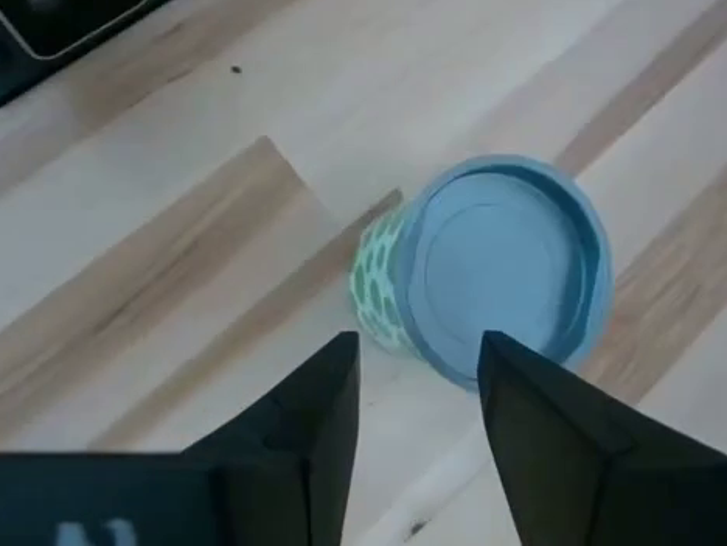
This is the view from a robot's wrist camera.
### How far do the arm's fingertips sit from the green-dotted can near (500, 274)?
4.2 cm

